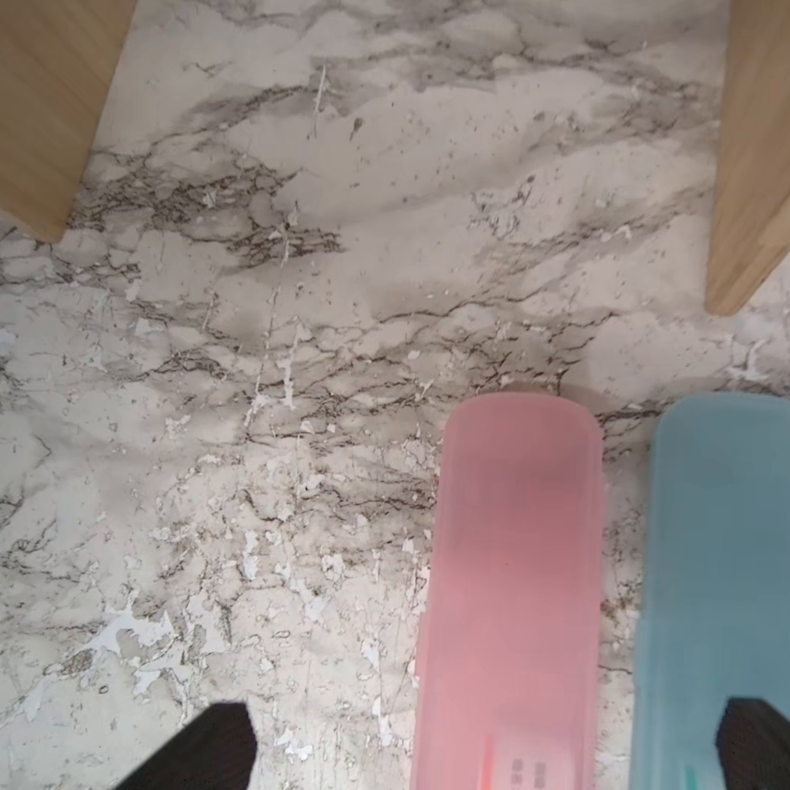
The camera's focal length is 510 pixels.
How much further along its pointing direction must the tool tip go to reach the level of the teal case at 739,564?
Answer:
0.112 metres forward.
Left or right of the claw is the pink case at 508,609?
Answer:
The pink case at 508,609? right.
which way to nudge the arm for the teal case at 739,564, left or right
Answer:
Right.
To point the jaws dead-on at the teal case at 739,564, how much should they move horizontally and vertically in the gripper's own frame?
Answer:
Move the gripper 0.114 metres right and 0.051 metres down.
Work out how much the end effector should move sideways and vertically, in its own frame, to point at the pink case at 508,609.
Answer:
To line the gripper up with the pink case at 508,609 in its own frame, it should move 0.015 metres right and 0.074 metres down.
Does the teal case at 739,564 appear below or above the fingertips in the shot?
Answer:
The teal case at 739,564 appears above the fingertips in the shot.
